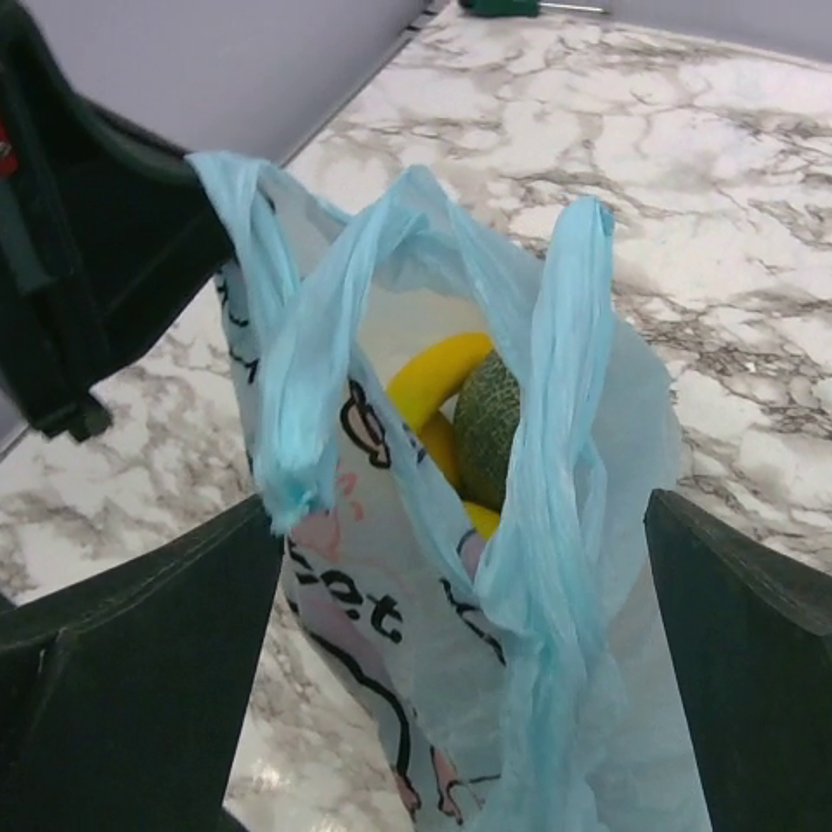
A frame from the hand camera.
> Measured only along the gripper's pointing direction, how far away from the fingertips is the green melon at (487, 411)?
11.4 cm
